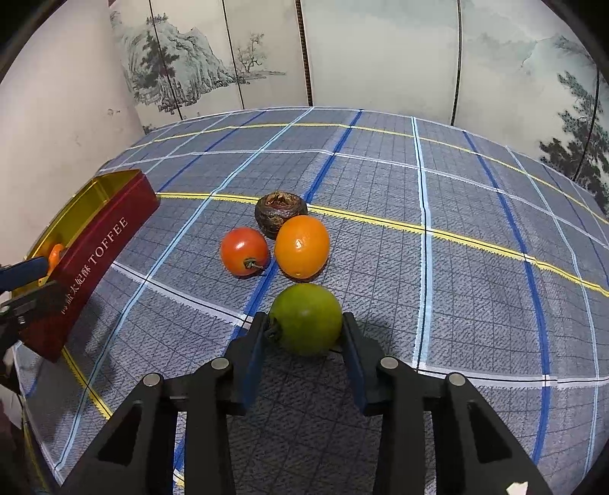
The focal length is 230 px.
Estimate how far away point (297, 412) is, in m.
0.099
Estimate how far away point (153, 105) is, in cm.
109.2
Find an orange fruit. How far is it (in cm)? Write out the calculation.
Pixel: (301, 246)
Edge pixels: (275, 241), (328, 253)
Span in pixels = sqrt((328 - 275)^2 + (253 - 241)^2) = 54 px
True span ≈ 3.2 cm
Depth = focal length * true span / span in pixels = 230 * 3.2 / 54 = 13.6 cm
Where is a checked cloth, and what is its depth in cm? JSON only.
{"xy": [457, 213], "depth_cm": 17.7}
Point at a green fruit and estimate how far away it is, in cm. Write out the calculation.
Pixel: (306, 318)
Edge pixels: (305, 283), (305, 356)
Span in pixels = 356 - 283 = 73 px
True span ≈ 3.4 cm
Depth = focal length * true span / span in pixels = 230 * 3.4 / 73 = 10.7 cm
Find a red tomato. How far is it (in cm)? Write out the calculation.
Pixel: (244, 250)
Edge pixels: (238, 227), (250, 277)
Span in pixels = sqrt((250 - 238)^2 + (277 - 227)^2) = 51 px
True span ≈ 3.3 cm
Depth = focal length * true span / span in pixels = 230 * 3.3 / 51 = 14.9 cm
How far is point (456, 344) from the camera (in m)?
0.109
